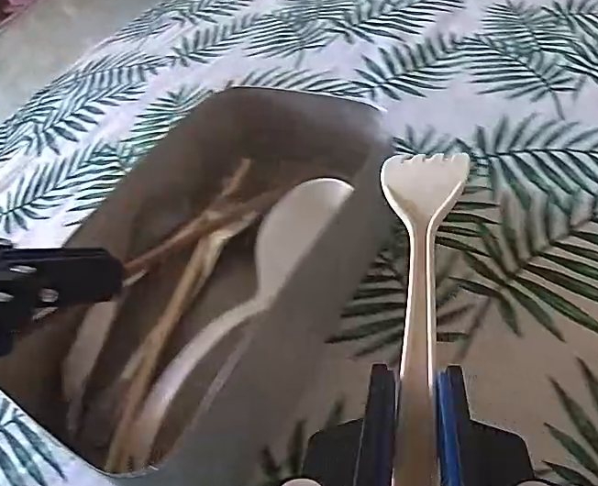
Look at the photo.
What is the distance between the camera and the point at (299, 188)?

around 28.4 cm

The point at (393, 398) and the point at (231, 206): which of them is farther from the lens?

the point at (231, 206)

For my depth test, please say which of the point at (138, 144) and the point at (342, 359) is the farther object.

the point at (138, 144)

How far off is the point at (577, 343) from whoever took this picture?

around 21.8 cm

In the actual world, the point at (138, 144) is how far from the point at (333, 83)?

around 15.0 cm

